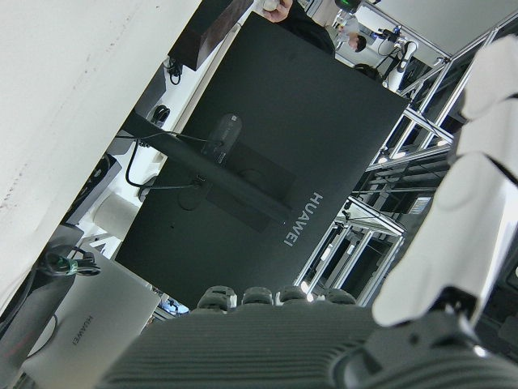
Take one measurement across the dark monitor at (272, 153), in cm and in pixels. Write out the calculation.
Physical span ≈ 52.0 cm
Edge pixels: (185, 303), (329, 57)
Span in the image = sqrt((329 - 185)^2 + (303 - 57)^2) = 285 px
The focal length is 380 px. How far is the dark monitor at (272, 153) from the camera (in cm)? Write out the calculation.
Depth = focal length * physical span / span in the image = 380 * 52.0 / 285 = 69.3 cm
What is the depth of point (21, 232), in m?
0.407
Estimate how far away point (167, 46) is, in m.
0.476
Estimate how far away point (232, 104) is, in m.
0.668
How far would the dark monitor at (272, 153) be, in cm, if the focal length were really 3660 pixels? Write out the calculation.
Depth = focal length * physical span / span in the image = 3660 * 52.0 / 285 = 667.8 cm
